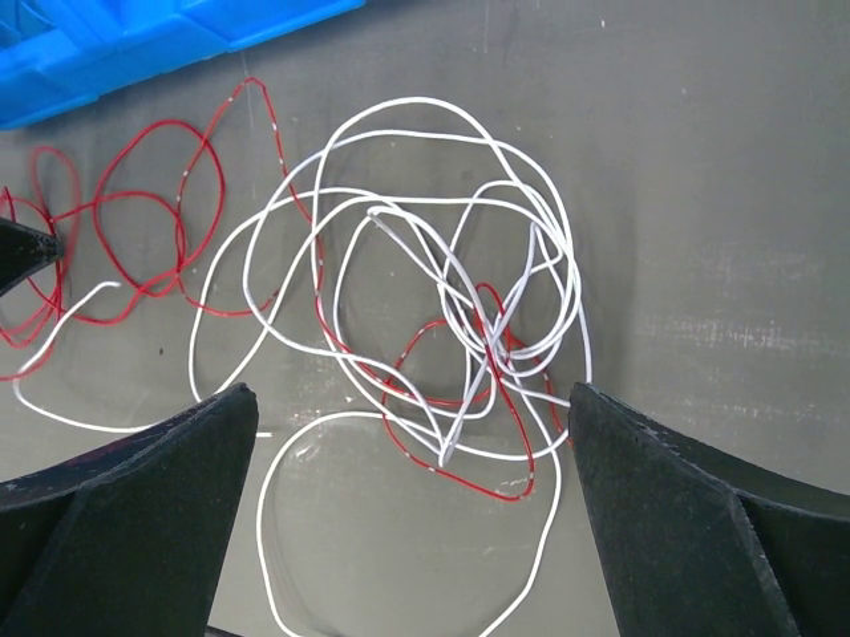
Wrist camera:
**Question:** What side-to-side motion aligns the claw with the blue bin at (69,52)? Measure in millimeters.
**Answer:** Left 154 millimeters

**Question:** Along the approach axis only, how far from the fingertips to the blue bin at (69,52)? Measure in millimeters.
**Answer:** 160 millimeters

